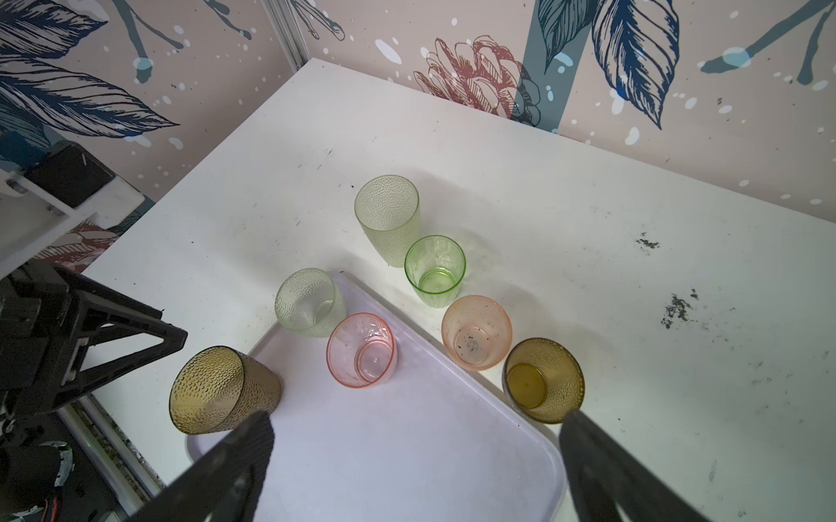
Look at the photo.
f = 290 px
### Given the gripper's current pointing direction, how far ahead of the fingertips is the pale green tumbler at [387, 211] (mm)? Number only.
322

### What's the sideways correction so the jaws line up with the pale green tumbler at [387, 211] (mm)? Number only. Use signs: + is left.
35

### Aligning with the tray at [416, 448]. Lateral correction? Vertical correction (mm)? Number only. Count left and down as positive.
-2, 245

### After a 300 mm push forward along its pointing axis, is the end effector still shy of the tray at [416, 448]? True or false?
False

